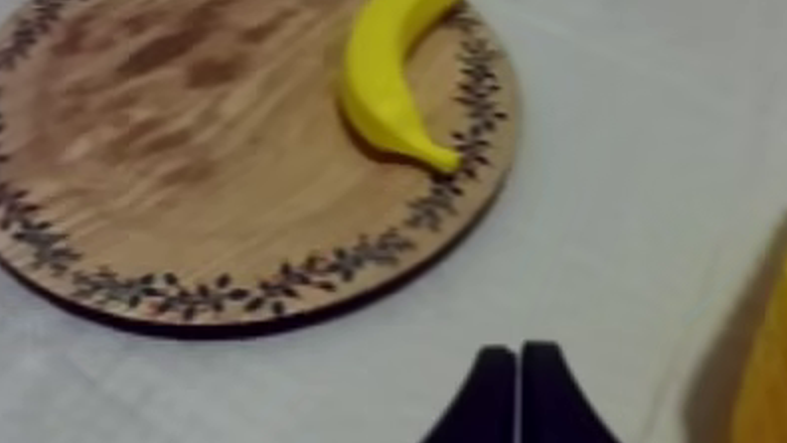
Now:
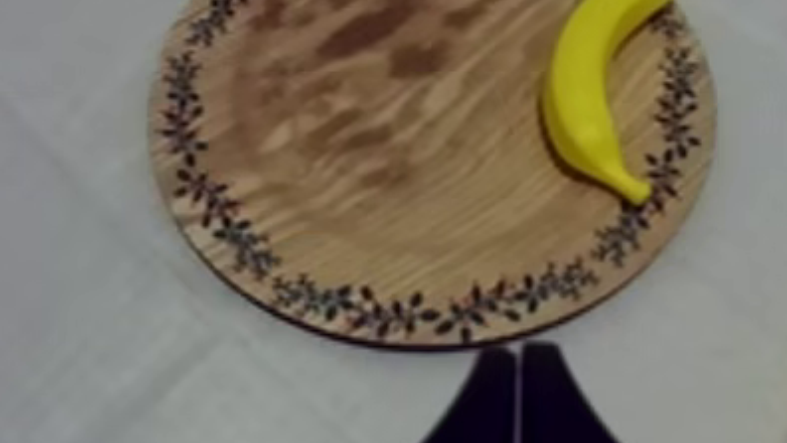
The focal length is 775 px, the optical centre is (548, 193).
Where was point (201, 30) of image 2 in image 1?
[4, 58]
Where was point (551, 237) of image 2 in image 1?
[360, 212]
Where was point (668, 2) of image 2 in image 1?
[460, 0]
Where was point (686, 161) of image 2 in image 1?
[495, 134]
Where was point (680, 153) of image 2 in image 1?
[487, 128]
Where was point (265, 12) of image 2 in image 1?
[66, 40]
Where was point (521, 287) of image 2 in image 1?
[333, 259]
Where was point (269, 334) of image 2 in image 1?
[74, 333]
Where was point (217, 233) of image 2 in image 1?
[16, 235]
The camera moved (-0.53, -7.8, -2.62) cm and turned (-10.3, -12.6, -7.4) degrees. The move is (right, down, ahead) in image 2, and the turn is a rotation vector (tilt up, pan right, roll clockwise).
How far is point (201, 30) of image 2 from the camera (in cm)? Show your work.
In image 1: (4, 58)
Lens distortion: too large to triangulate
Estimated depth ~ 39.7 cm
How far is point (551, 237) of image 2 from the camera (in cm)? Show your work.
In image 1: (360, 212)
Lens distortion: small
Corrected for the turn = (360, 212) rotated by (10.3, 12.6, 7.4) degrees = (541, 60)
Parallax in y = 60 - 237 = -177 px
Pixels from centre = 60 - 193 = -133 px
Depth = (focal length * move down - pixels from centre * move ahead) / parallax = (775 * (-7.8) - (-133) * (-2.62)) / (-177) = (-6045 - 348.46) / (-177) = -6393.46 / (-177) = 36.1 cm
